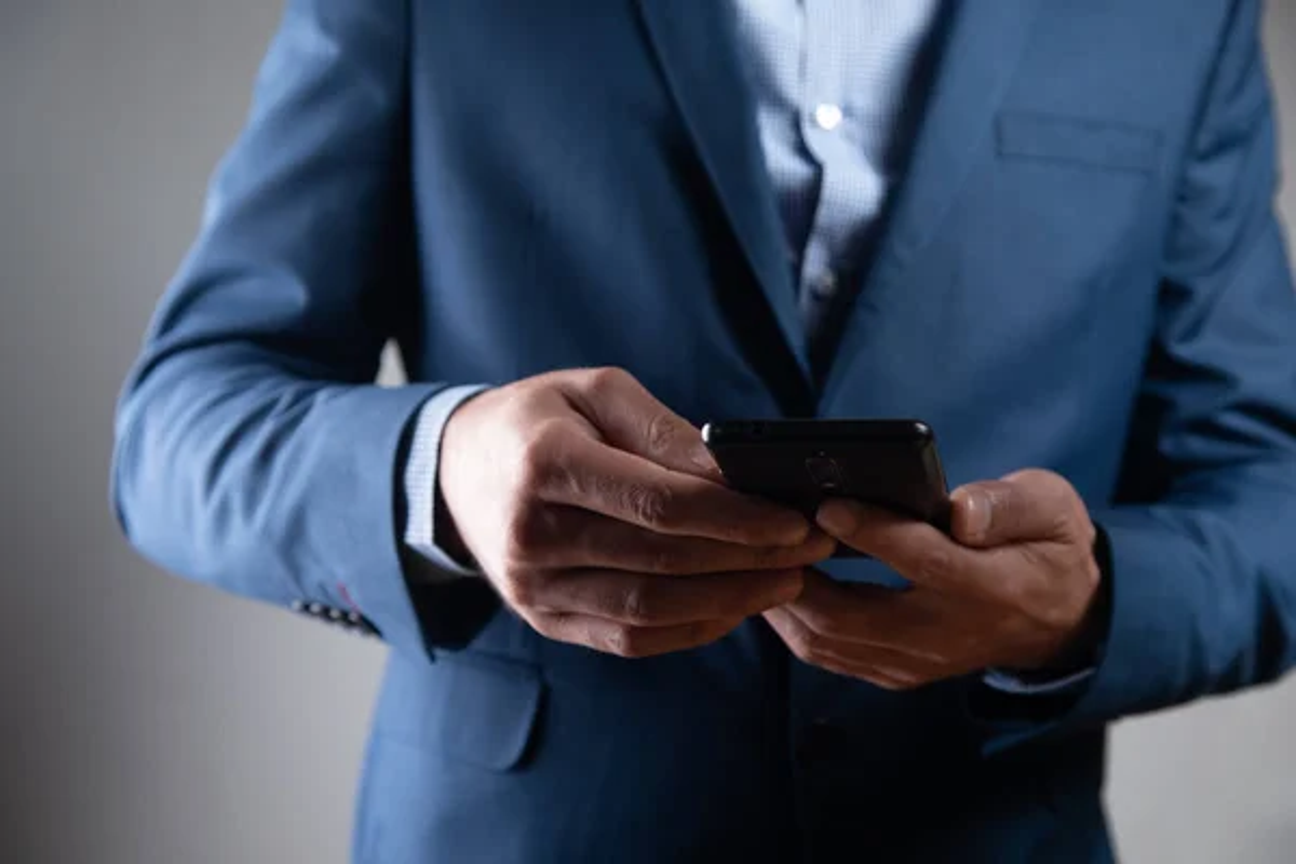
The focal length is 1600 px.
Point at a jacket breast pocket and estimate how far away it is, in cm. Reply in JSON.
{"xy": [1078, 141], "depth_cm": 113.7}
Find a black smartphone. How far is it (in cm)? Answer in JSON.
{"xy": [834, 463], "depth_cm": 79.0}
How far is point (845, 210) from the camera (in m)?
1.14
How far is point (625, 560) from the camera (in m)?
0.86
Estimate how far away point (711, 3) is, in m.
1.09
